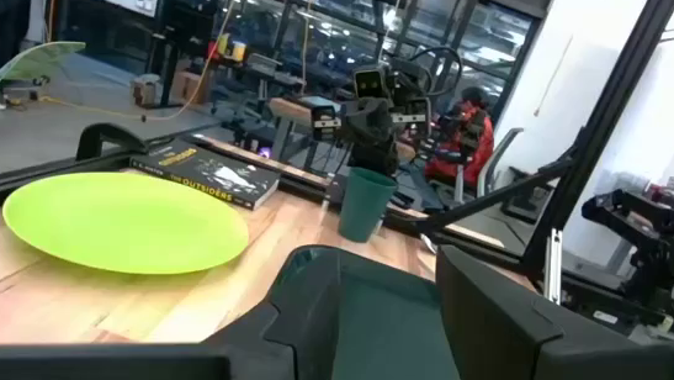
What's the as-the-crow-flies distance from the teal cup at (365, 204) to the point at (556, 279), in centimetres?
37.7 centimetres
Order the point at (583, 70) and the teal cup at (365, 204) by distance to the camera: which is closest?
the teal cup at (365, 204)
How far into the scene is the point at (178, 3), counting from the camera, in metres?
4.072 metres
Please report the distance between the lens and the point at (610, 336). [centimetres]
5.8 centimetres
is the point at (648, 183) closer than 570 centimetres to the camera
yes
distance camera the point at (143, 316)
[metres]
0.347 metres
